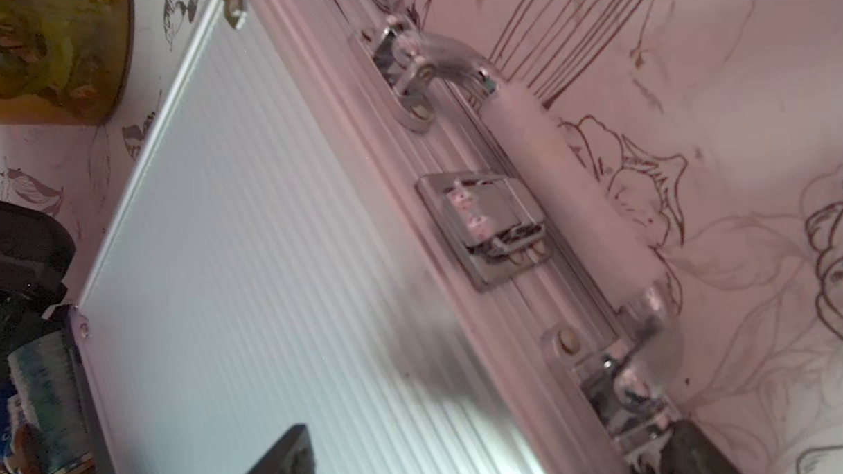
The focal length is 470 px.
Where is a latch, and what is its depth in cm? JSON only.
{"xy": [487, 213], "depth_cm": 11.5}
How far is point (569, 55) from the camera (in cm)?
14.7
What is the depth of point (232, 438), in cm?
15.4
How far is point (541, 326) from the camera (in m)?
0.110
